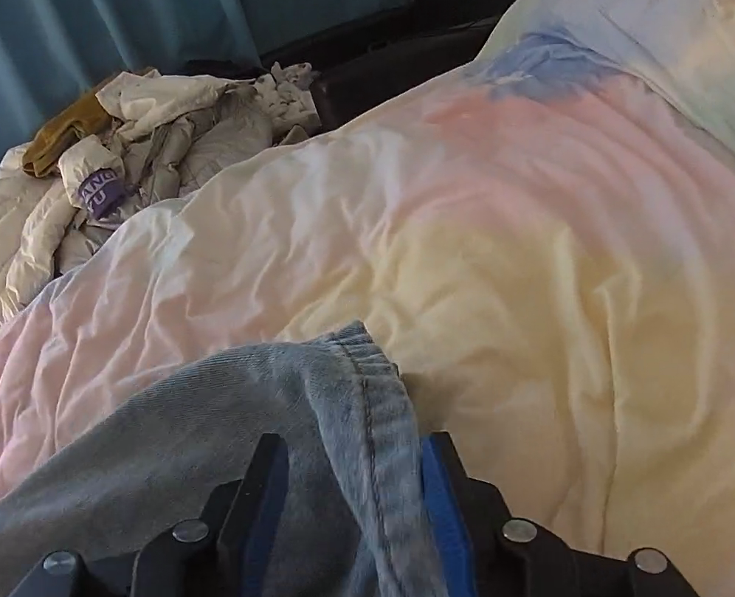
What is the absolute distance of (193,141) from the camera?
0.832m

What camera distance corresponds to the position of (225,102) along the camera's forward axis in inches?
33.85

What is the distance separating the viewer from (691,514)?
0.149m

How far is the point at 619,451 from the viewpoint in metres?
0.178

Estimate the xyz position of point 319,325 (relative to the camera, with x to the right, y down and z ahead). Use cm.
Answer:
(-3.2, 1.7, 29.6)

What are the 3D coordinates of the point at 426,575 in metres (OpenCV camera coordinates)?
(0.018, 0.078, 0.110)

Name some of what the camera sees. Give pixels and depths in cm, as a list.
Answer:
- dark sofa (414, 24): 130.7 cm
- quilt (598, 274): 23.8 cm

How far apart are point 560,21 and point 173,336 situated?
0.573 metres

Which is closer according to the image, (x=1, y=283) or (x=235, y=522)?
(x=235, y=522)

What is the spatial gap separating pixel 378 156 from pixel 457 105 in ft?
0.483

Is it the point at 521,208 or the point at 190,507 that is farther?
the point at 521,208

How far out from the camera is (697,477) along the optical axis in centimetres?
15.9

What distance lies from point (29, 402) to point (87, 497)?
0.211 metres

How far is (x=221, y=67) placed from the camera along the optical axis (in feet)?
3.768

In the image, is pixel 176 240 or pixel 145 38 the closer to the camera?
pixel 176 240

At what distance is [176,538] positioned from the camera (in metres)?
0.070

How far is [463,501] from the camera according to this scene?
8.7 cm

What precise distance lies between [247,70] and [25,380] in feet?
3.714
